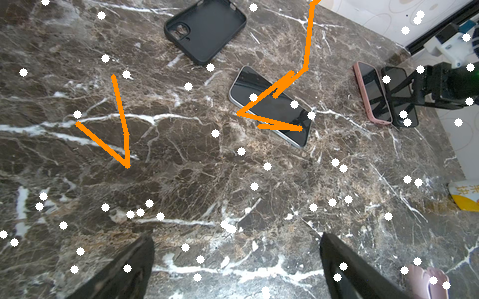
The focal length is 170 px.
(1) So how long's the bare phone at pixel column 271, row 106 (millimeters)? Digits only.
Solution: 146
